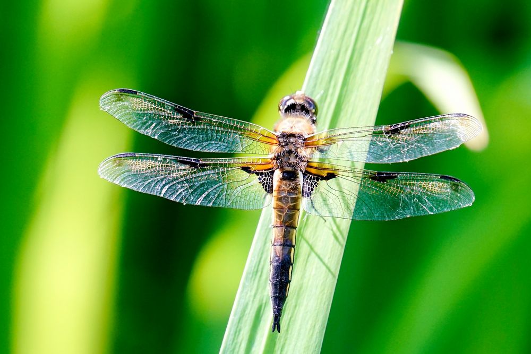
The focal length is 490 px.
How far off is the dragonfly from whoever took this picture? Give it in inches. Tell me briefly.
Answer:
From the lens, the dragonfly is about 3.8 in away.
From the camera, how far is pixel (435,137)? Give it in inches. Tell me briefly.
Answer:
Looking through the camera, pixel (435,137) is about 3.5 in away.
How far away does pixel (464,160) sit from the point where this was shot? Give it in inches. Tell me briefly.
Answer:
Pixel (464,160) sits 4.0 in from the camera.
